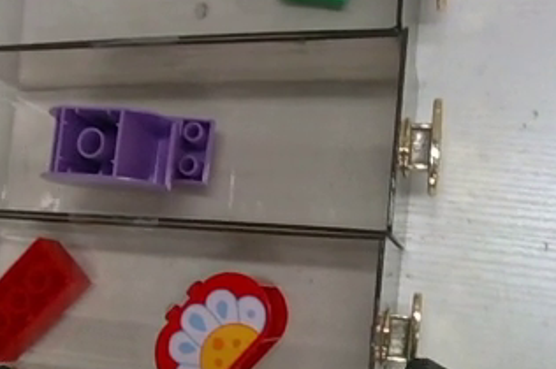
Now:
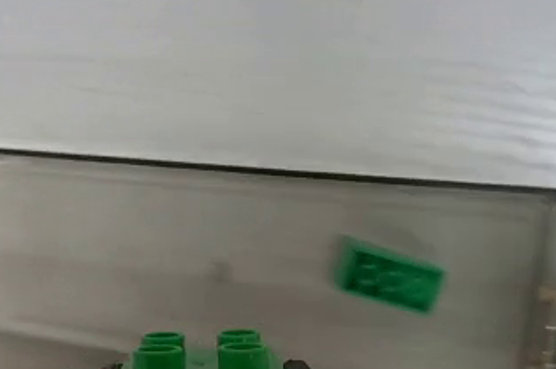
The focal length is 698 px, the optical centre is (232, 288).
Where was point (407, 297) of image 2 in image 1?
out of view
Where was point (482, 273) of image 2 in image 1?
out of view
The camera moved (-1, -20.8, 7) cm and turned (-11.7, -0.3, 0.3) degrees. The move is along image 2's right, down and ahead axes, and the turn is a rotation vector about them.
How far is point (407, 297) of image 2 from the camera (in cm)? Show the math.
In image 1: out of view, so can't triangulate
Depth by eye ≈ 22.4 cm
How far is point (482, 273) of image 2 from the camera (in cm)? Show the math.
In image 1: out of view, so can't triangulate
Depth by eye ≈ 22.3 cm
